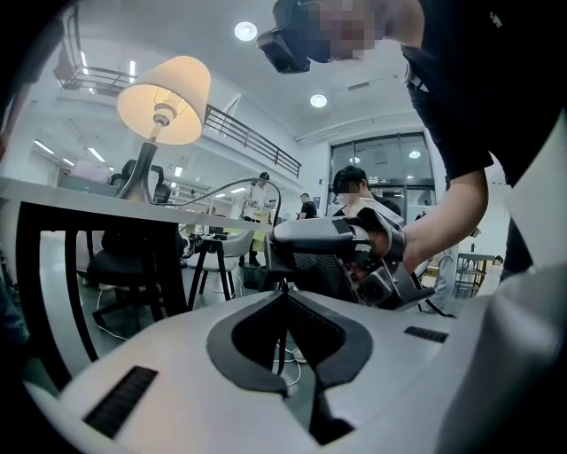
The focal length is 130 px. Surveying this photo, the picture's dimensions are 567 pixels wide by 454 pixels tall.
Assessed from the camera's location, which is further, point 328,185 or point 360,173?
point 328,185

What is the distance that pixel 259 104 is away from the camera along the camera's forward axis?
136.26 inches

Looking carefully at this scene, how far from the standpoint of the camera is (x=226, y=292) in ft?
2.745

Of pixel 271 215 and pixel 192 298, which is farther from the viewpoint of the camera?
pixel 271 215

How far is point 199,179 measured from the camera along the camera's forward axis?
2.679 meters

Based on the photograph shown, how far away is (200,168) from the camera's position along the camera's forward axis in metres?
3.424

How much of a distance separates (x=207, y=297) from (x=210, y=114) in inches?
162.42

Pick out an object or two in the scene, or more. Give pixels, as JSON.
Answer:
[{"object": "thin black cord", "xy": [228, 185]}, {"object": "desk", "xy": [89, 203]}, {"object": "lamp", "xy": [165, 97]}]

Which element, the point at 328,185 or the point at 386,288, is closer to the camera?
the point at 386,288

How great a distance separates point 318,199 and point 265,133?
2.906 m

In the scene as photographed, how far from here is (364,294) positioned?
12.2cm

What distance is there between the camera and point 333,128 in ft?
12.921

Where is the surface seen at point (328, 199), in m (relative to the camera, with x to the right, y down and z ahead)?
(1.571, -0.969, 4.597)

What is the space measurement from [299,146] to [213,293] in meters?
5.905

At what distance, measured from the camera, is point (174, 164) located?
311.3 centimetres

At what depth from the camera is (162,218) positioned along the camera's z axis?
0.361 feet

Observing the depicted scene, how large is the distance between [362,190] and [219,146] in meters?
3.344

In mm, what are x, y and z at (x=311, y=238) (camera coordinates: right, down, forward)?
(25, 11, 119)
